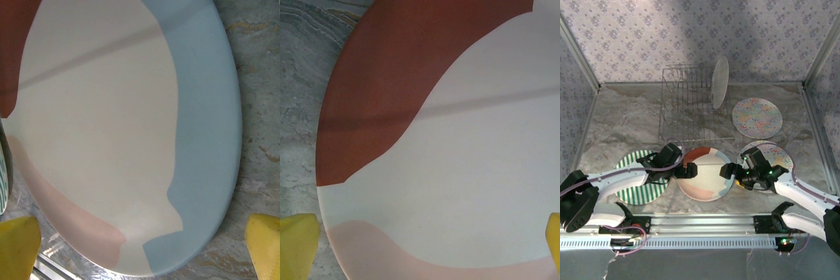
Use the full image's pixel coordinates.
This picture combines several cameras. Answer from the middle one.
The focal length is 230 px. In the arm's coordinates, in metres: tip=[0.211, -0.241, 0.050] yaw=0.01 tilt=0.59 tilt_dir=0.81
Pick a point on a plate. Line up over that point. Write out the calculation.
Plate: pixel (473, 146)
Where the gripper would land: (404, 201)
Error right in the image ≈ 0.044 m
Error up in the image ≈ 0.030 m
Image right, in the arm's axes = (cos(yaw), sin(yaw)) = (cos(0.01), sin(0.01)) = (1.000, 0.010)
Image up, in the arm's axes = (-sin(yaw), cos(yaw)) = (-0.010, 1.000)
Move = error right * image right + error up * image up = 0.044 * (1.000, 0.010) + 0.030 * (-0.010, 1.000) = (0.044, 0.030) m
Target = tip + move = (0.211, -0.241) + (0.044, 0.030) = (0.255, -0.211) m
Distance to move = sqrt(0.044^2 + 0.030^2) = 0.053 m
Lined up before moving (within 0.02 m)? 0.053 >= 0.02, so no
